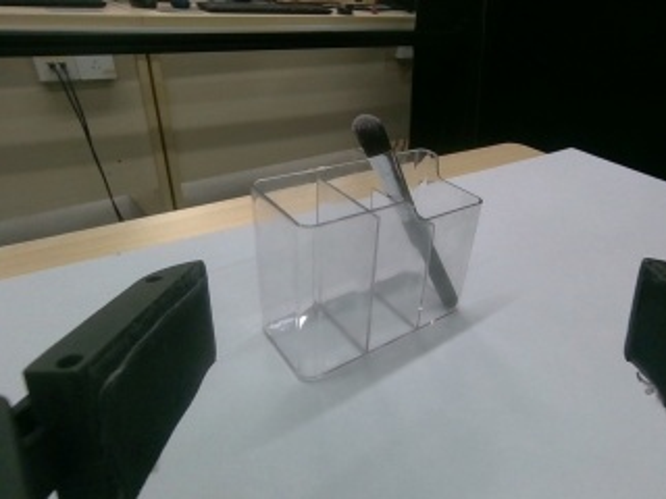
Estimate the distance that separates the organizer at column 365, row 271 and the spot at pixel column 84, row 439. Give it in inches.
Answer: 7.2 in
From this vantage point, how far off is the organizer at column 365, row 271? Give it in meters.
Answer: 0.238 m
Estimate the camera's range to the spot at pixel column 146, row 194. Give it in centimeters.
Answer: 145.5 cm
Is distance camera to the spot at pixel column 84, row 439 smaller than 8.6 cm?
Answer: Yes
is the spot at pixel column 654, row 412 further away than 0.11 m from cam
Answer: Yes
